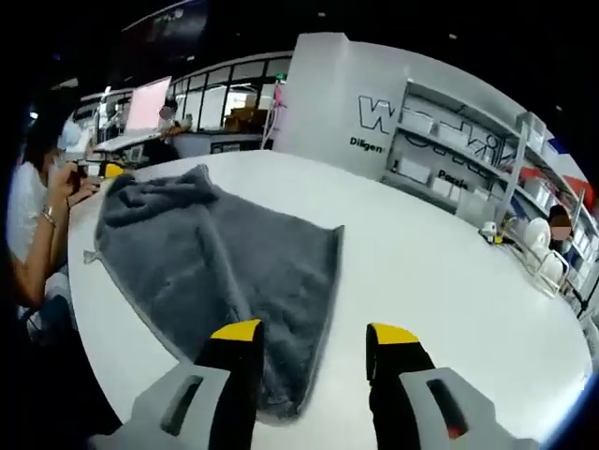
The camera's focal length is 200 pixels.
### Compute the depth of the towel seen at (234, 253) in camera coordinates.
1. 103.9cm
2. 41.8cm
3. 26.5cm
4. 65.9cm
3. 26.5cm

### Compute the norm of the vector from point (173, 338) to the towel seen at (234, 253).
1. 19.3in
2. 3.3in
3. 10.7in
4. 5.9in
4. 5.9in

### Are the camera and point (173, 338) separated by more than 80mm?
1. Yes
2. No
1. Yes

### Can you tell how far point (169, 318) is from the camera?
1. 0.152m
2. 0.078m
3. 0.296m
1. 0.152m

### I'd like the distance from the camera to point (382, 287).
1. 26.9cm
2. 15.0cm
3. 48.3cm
1. 26.9cm

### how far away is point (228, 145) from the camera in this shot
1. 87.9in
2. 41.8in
1. 87.9in

